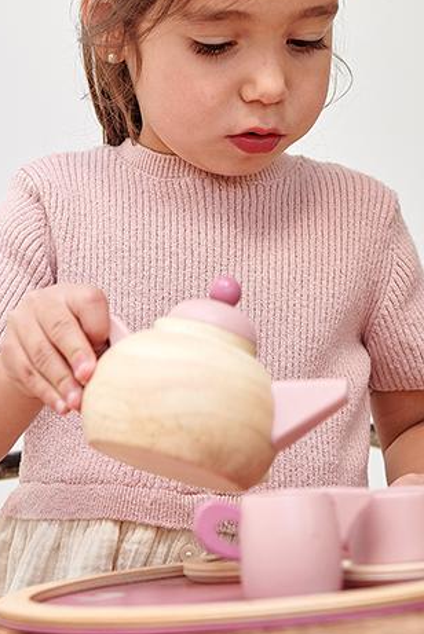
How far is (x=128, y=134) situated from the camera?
1233 mm

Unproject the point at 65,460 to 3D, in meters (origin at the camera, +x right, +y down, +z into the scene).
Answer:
(-0.11, 0.11, 1.09)

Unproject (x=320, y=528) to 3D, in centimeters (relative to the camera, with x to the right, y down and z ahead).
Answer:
(5, 9, 60)

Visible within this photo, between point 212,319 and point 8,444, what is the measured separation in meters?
0.42

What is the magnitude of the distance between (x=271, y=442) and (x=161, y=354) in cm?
7

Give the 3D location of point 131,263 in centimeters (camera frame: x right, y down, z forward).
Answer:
(-6, -4, 113)

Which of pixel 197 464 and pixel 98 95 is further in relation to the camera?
pixel 98 95

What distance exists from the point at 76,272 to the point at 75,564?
0.24 meters

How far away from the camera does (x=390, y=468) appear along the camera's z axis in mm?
1197

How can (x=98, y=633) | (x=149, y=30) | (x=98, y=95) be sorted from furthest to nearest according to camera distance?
(x=98, y=95) > (x=149, y=30) > (x=98, y=633)

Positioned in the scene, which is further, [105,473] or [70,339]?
[105,473]

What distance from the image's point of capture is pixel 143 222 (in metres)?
1.15

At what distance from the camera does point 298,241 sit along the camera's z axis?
1.17 metres

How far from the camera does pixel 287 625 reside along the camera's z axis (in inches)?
21.7

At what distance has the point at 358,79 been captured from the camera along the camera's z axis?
267 centimetres

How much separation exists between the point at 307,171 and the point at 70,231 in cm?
22

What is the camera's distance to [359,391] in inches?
45.3

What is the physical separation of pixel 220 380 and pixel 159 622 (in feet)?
0.33

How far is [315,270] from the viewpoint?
1.15 meters

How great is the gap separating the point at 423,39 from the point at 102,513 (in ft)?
6.07

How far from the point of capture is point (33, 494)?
1106 mm

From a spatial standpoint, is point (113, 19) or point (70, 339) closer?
point (70, 339)

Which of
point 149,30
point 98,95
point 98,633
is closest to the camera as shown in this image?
point 98,633
